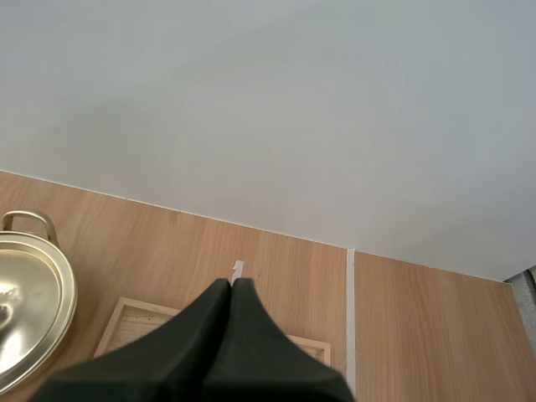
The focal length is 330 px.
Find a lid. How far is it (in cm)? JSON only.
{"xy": [38, 286], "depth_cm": 33.3}
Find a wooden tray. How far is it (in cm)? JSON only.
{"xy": [135, 318], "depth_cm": 38.8}
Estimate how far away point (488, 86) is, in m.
0.26
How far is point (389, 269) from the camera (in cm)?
49.6
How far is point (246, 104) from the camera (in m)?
0.32
